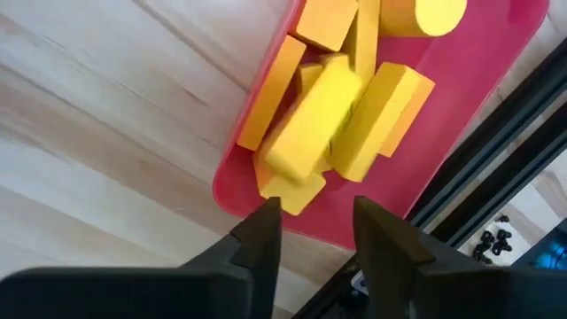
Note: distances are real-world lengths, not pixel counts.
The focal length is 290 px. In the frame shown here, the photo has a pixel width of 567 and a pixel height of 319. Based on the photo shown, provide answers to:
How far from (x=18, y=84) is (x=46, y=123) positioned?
0.086ft

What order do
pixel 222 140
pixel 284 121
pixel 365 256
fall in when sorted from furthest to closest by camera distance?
pixel 222 140 > pixel 284 121 > pixel 365 256

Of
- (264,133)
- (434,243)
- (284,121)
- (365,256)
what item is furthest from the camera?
(264,133)

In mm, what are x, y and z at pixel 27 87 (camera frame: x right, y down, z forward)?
(-161, -45, 176)

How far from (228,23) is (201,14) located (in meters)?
0.017

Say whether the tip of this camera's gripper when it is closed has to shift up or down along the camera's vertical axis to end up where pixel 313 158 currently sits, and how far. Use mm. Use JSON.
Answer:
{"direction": "up", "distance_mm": 20}

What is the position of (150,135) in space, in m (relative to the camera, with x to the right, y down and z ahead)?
(-0.097, -0.018, 0.203)

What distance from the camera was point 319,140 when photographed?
6.55 inches

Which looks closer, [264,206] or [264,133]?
[264,206]

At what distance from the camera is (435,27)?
150mm

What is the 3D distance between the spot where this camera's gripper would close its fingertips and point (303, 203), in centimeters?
6.9

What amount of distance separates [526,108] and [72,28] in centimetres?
34.0

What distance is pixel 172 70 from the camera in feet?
0.622

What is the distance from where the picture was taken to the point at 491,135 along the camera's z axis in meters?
0.247

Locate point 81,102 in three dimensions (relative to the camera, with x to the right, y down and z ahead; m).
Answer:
(-0.135, -0.038, 0.186)

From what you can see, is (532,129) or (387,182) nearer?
(387,182)

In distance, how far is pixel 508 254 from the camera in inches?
13.56

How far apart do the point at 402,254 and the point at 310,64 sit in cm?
14.8

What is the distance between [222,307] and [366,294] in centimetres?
27.3

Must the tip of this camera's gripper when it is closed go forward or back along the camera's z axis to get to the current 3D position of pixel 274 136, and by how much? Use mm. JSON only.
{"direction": "forward", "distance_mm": 63}

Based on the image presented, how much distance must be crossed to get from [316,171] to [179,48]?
119mm

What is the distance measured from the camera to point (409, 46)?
21.5 cm

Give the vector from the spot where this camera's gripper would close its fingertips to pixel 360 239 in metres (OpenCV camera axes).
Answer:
(0.013, 0.007, -0.016)

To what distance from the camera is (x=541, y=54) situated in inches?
9.53

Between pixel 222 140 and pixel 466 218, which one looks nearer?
pixel 222 140

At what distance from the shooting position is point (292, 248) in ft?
0.891

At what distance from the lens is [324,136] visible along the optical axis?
167mm
